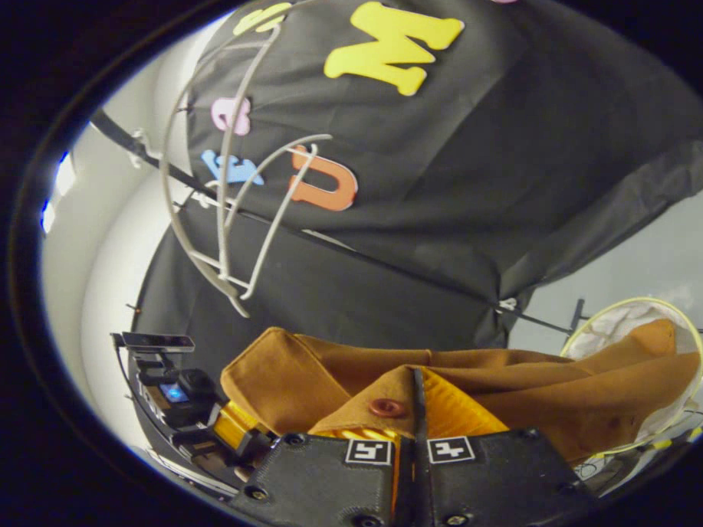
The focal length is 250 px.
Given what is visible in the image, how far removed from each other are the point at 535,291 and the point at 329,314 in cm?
121.8

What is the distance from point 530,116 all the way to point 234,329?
167.7 centimetres

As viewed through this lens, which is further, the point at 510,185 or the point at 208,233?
the point at 208,233

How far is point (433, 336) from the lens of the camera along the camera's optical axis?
3.900ft

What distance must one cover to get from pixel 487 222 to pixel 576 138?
0.528 meters

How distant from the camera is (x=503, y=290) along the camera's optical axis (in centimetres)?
119.1

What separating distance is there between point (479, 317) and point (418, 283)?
454mm

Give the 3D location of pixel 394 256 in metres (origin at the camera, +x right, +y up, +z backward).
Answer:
(0.191, 0.037, -1.084)

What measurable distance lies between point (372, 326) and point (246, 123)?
1.155 m

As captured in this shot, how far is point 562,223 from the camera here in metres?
0.768

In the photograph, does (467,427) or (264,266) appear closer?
(467,427)

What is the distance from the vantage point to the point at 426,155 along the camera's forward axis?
654 mm

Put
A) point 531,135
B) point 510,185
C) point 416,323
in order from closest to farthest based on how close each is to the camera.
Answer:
point 531,135 → point 510,185 → point 416,323

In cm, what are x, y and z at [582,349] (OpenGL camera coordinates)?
(58.6, -25.8, -38.6)

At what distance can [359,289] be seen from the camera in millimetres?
1086

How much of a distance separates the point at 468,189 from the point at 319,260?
0.653 m

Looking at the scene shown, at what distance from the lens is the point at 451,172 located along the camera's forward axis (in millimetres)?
689

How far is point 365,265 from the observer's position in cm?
101.7

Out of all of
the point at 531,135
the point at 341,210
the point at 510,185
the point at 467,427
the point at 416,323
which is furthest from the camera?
the point at 416,323

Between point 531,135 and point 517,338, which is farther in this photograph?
point 517,338

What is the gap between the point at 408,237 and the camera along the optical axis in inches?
39.76

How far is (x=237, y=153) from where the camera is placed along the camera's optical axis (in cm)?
79.6

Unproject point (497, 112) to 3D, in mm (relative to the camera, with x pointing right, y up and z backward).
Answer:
(358, 480, -459)
